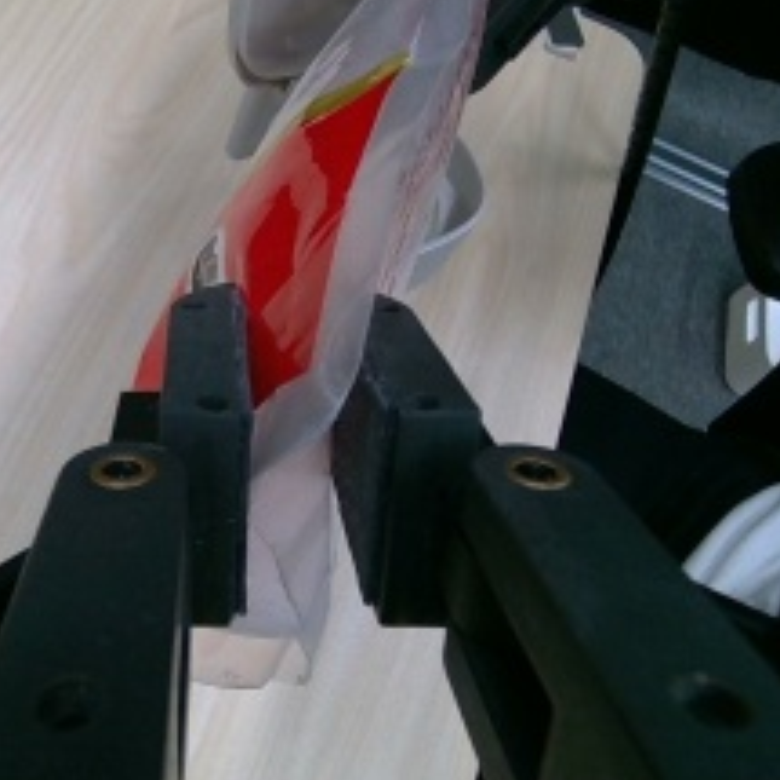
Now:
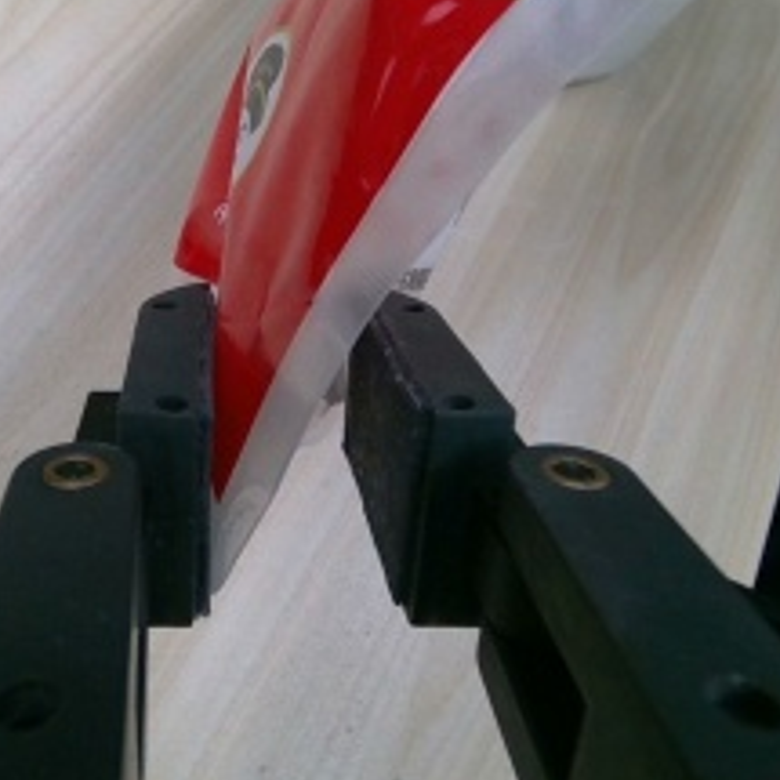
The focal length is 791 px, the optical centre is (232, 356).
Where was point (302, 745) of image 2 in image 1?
out of view
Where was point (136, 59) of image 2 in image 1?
[33, 417]
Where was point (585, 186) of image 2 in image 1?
hidden
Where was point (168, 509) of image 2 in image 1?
on the gripper
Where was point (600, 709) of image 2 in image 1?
on the gripper
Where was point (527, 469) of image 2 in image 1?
on the gripper
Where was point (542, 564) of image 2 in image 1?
on the gripper
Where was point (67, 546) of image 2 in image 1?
on the gripper
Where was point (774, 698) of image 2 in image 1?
on the gripper
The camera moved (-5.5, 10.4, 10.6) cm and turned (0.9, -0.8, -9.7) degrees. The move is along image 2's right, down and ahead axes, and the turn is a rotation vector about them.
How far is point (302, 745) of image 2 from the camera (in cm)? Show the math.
In image 1: out of view, so can't triangulate
Depth by eye ≈ 17.0 cm
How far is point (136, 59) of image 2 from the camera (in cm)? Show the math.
In image 1: (33, 417)
Lens distortion: small
Corrected for the turn = (33, 417) rotated by (-0.9, 0.8, 9.7) degrees = (36, 396)
Shift in y = 396 − 59 = 337 px
Pixels from centre = 396 − 356 = 40 px
Depth = (focal length × move down − pixels from centre × move ahead) ÷ shift = (791 × 10.4 − 40 × 10.6) ÷ 337 = (8226.4 − 424) ÷ 337 = 7802.4 ÷ 337 = 23.2 cm
